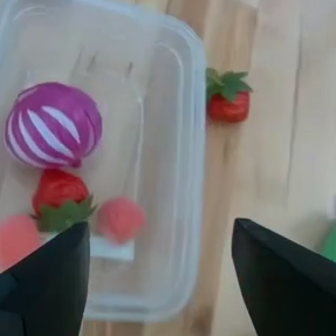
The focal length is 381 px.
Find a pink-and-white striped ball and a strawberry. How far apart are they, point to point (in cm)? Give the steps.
Pink-and-white striped ball: at (53, 123), depth ≈ 18.9 cm
Strawberry: at (60, 194), depth ≈ 20.1 cm
Offset across the image ≈ 3.6 cm
Depth offset = 20.1 - 18.9 = 1.2 cm
Distance = √(offset across the image² + depth offset²) = √(3.6² + 1.2²) = 3.8 cm
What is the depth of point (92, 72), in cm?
26.4
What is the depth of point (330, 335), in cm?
6.3
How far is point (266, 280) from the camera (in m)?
0.085
